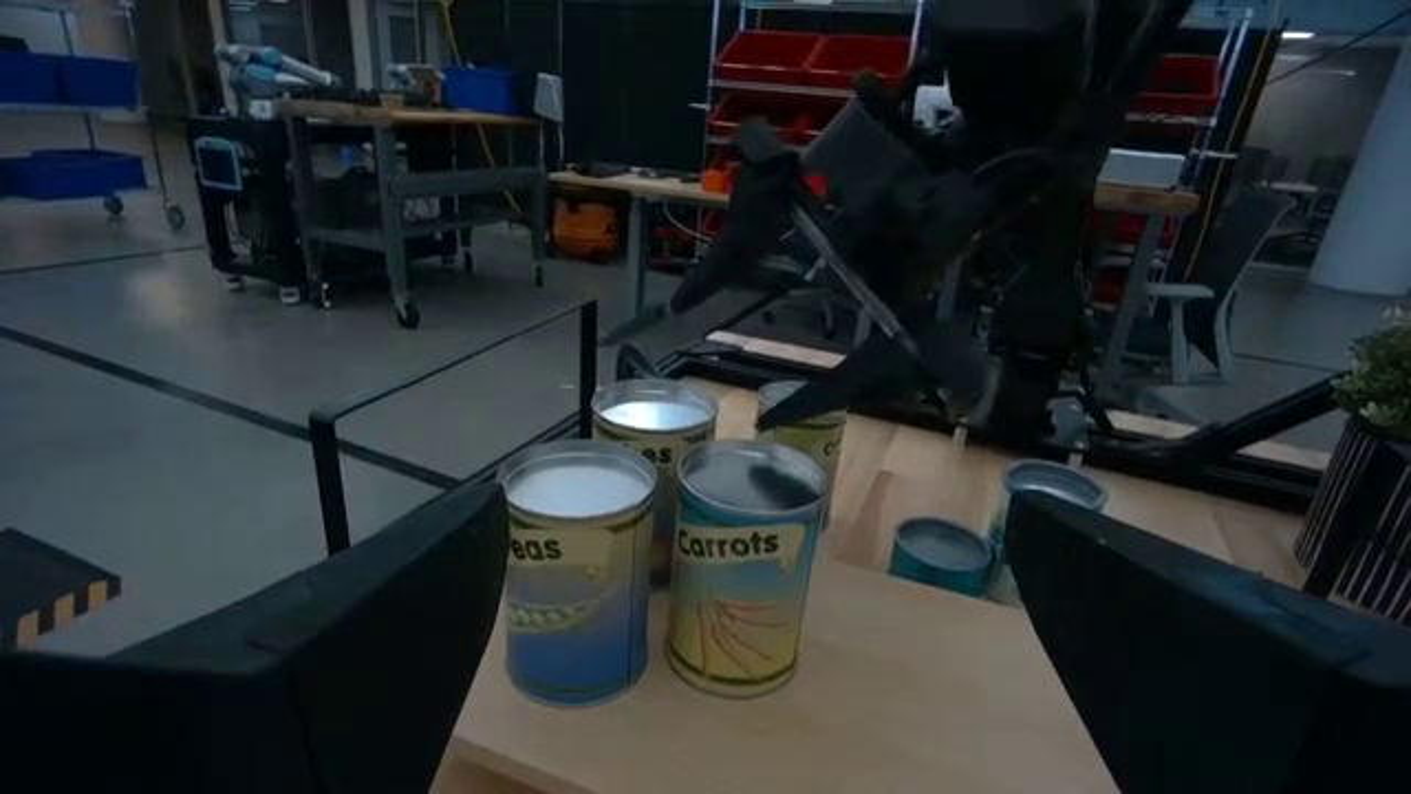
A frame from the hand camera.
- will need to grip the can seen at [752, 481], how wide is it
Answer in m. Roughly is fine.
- Approximately 0.06 m
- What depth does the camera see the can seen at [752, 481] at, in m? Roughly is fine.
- Approximately 0.32 m
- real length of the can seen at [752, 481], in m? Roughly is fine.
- Approximately 0.12 m
